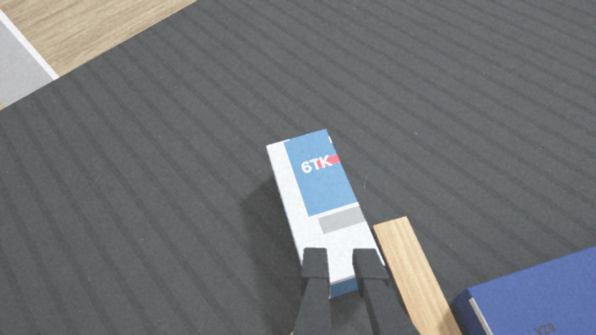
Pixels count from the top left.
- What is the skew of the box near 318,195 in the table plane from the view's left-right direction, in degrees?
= 74
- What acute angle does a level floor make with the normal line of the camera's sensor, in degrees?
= 57
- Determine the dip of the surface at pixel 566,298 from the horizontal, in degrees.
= 0
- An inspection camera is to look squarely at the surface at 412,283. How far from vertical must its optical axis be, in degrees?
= 0
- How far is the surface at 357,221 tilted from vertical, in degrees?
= 90
